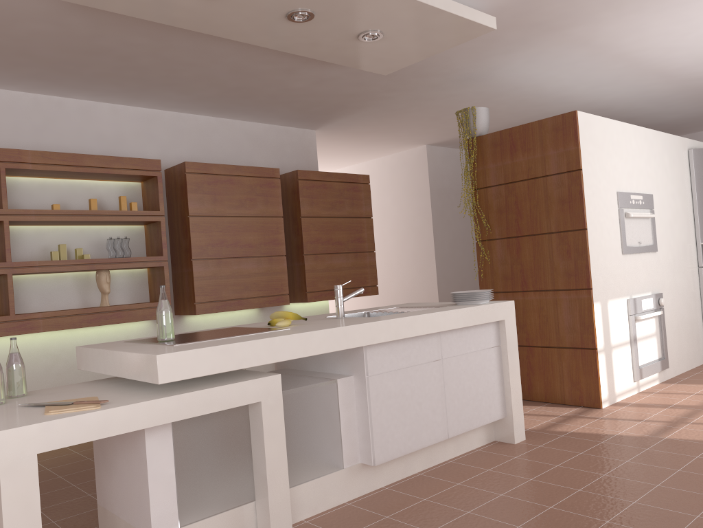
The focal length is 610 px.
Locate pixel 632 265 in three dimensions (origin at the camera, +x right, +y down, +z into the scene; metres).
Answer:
(2.08, 0.01, 4.51)

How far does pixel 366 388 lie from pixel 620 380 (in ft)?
7.76

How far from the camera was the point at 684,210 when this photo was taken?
17.3ft

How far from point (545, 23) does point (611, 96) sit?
226 cm

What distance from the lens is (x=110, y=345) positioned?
2.58 meters

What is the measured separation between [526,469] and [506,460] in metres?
0.17

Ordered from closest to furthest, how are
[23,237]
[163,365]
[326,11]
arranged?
[163,365]
[326,11]
[23,237]

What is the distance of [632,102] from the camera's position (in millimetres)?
6024

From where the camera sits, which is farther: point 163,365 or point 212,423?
point 212,423

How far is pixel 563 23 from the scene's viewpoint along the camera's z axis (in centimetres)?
386

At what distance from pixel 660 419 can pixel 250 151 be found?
155 inches

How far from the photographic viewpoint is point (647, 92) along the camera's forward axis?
5.68 meters

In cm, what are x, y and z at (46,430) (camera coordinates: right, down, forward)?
(-93, 51, 185)

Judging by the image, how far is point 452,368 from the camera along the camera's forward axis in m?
3.15

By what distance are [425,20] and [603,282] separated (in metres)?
2.16

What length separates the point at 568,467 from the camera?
297 cm

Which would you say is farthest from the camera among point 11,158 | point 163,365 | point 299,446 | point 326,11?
point 11,158

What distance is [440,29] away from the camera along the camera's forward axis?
135 inches

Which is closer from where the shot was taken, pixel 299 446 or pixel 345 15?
pixel 299 446

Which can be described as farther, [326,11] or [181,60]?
[181,60]

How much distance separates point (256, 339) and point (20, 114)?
3111 mm

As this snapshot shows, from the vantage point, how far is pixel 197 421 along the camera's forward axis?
228 cm

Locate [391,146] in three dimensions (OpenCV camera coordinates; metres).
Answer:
(0.48, -1.39, 7.20)
